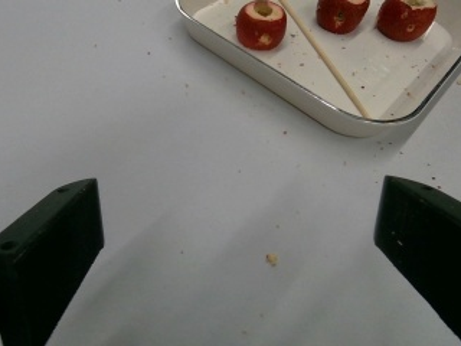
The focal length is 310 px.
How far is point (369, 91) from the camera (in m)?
0.17
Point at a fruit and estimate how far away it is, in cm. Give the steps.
Location: (262, 25)
Edge pixels: (236, 25), (285, 25)
Size in pixels = 285 - 236 = 49 px
Physical size: about 2.7 cm
Depth = focal length * physical size / size in pixels = 310 * 2.7 / 49 = 17.1 cm
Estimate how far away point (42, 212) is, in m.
0.07
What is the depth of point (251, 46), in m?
0.18
